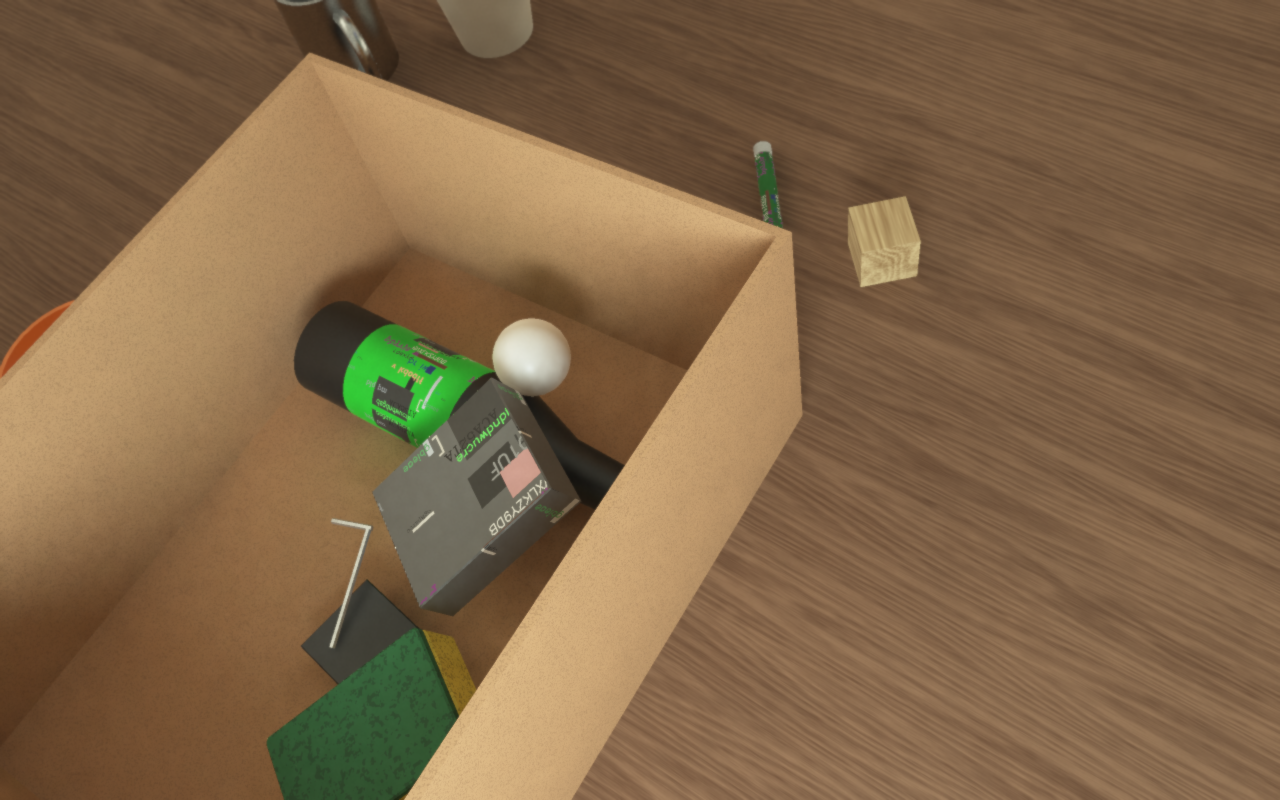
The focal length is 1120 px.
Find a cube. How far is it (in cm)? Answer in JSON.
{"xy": [883, 241], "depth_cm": 66.1}
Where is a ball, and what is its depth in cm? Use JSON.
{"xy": [531, 357], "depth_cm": 59.4}
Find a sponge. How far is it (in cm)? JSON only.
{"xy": [375, 724], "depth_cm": 53.2}
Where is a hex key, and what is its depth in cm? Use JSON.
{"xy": [355, 572], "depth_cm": 60.5}
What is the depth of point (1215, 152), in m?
0.699
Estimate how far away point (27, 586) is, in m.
0.592
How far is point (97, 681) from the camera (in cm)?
63.1
